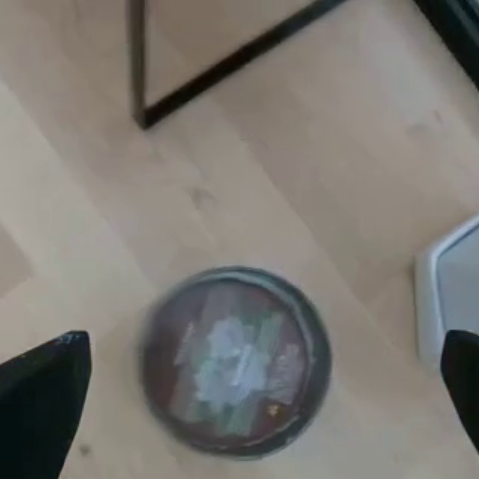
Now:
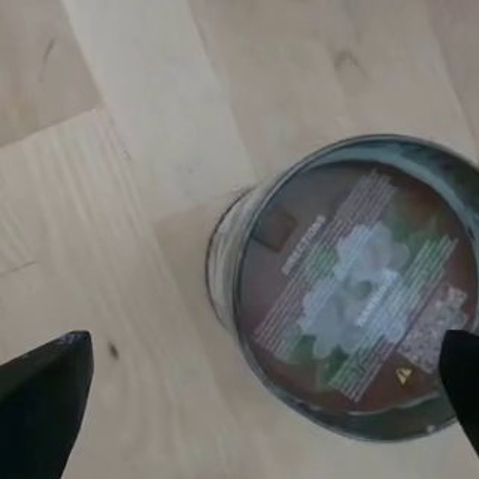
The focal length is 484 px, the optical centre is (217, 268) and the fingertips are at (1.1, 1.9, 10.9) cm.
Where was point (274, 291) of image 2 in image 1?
[174, 378]
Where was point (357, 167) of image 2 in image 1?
[207, 286]
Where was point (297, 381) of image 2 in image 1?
[206, 433]
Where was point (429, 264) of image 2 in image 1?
[269, 334]
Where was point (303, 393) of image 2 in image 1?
[212, 440]
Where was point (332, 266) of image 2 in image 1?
[207, 352]
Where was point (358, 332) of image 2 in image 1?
[236, 389]
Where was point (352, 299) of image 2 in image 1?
[227, 369]
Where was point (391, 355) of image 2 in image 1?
[261, 399]
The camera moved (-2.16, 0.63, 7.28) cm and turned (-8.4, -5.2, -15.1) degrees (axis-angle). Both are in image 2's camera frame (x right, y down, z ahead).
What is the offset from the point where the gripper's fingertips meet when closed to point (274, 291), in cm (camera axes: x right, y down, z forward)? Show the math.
Match in image 1: (174, 378)
Lens distortion: small
Without the rotation = (174, 378) rotated by (8.4, 5.2, 15.1) degrees = (201, 297)
Shift in x = 201 - 274 = -73 px
Pixels from centre = 201 - 217 = -16 px
Depth = (focal length * move right - pixels from centre * move ahead) / shift = (484 * (-2.16) - (-16) * 7.28) / (-73) = (-1045.44 - (-116.48)) / (-73) = -928.96 / (-73) = 12.7 cm
Right of the camera = (x - centre x) * depth / focal length = (274 - 217) * 12.7 / 484 = 1.5 cm
Down from the camera = (y - centre y) * depth / focal length = (291 - 268) * 12.7 / 484 = 0.6 cm
Offset = (right, down, depth) - fingertips = (1.5, 0.6, 12.7) - (1.1, 1.9, 10.9) = (0.4, -1.3, 1.8) cm
Between the fingers? no
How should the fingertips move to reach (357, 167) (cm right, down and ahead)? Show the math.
Match in image 1: (207, 286)
Lens distortion: small
Without the rotation = (207, 286) rotated by (8.4, 5.2, 15.1) degrees = (256, 218)
Shift in x = 256 - 357 = -101 px
Pixels from centre = 256 - 217 = 39 px
Depth = (focal length * move right - pixels from centre * move ahead) / shift = (484 * (-2.16) - 39 * 7.28) / (-101) = (-1045.44 - 283.92) / (-101) = -1329.36 / (-101) = 13.2 cm
Right of the camera = (x - centre x) * depth / focal length = (357 - 217) * 13.2 / 484 = 3.8 cm
Down from the camera = (y - centre y) * depth / focal length = (167 - 268) * 13.2 / 484 = -2.8 cm
Offset = (right, down, depth) - fingertips = (3.8, -2.8, 13.2) - (1.1, 1.9, 10.9) = (2.7, -4.7, 2.3) cm
Between the fingers? no
